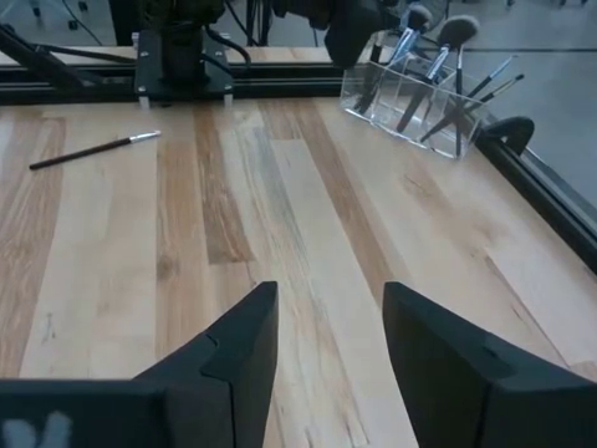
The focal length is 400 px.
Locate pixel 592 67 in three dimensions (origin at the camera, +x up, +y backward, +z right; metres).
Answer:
(1.237, -3.213, 2.330)

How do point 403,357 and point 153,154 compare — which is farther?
point 153,154

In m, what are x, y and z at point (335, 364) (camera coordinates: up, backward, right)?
(-0.101, -0.292, 0.026)

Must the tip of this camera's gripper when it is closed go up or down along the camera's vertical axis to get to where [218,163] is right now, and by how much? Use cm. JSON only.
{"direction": "up", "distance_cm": 8.6}

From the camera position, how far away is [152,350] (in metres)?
0.28

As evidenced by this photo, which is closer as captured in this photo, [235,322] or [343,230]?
[235,322]

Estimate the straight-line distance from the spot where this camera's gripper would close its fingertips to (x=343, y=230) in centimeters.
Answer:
28.4

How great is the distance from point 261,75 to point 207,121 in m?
0.13

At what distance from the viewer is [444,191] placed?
45.5 centimetres

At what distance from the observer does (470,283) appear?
0.36 metres

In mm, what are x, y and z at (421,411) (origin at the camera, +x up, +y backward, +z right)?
(-38, -82, 25)

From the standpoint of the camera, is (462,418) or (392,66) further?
(392,66)

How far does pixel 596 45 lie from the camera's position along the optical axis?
3.54 m

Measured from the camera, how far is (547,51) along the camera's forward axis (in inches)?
132.17

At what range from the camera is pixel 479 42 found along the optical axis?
3.30 m

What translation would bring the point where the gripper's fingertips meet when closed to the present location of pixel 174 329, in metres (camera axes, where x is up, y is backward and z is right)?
(-0.059, -0.188, -0.101)

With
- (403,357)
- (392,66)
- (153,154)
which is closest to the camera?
(403,357)

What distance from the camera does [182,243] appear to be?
1.171ft

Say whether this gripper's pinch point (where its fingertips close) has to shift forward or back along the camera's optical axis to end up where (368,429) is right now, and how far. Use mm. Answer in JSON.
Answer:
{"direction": "forward", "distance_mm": 152}

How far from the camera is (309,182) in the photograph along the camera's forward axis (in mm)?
439

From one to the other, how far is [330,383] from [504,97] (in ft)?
9.54

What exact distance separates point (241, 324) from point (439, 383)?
38 millimetres

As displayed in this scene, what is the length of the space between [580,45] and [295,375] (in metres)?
4.35

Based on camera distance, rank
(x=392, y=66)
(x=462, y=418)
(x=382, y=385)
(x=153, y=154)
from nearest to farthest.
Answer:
(x=462, y=418), (x=382, y=385), (x=153, y=154), (x=392, y=66)

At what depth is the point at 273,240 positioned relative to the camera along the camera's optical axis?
0.37 metres

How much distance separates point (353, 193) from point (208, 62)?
28.4cm

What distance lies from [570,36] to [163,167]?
4.45 meters
